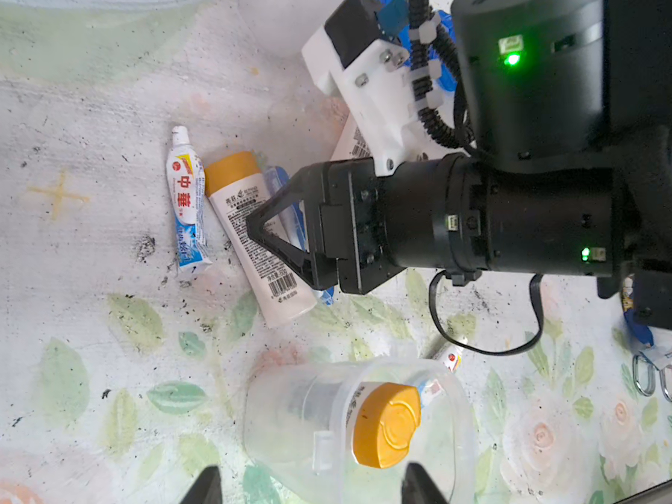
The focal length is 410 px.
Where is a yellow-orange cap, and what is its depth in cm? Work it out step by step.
Location: (387, 424)
Endpoints: (357, 418), (414, 431)
Apparent size = √((414 − 357)² + (431 − 418)²) = 58 px
Physical size ≈ 2.8 cm
Depth = focal length × physical size ÷ apparent size = 410 × 2.8 ÷ 58 = 19.8 cm
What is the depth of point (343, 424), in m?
0.174
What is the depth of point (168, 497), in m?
0.249
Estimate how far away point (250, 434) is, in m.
0.266
